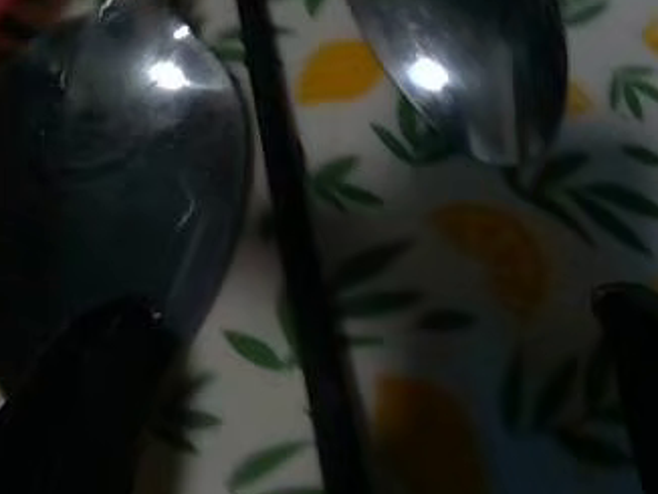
**Camera distance of point <465, 402> in metres?**
0.129

**Guess how far the large spoon seen at <107, 180> is from the lens. Use metres.**
0.129

**What distance is there between the dark chopstick seen at <321, 349> and the large spoon seen at <107, 180> in metres?**
0.043

**please estimate depth for point <342, 462>
Use metres.**
0.123

